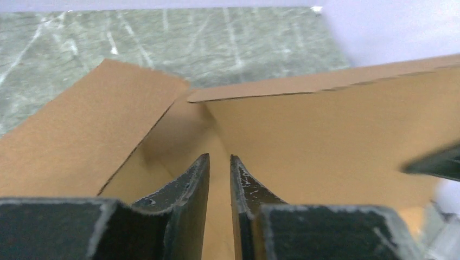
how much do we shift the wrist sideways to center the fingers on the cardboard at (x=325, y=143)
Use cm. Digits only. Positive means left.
-9.5
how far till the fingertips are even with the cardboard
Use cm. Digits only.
5.0
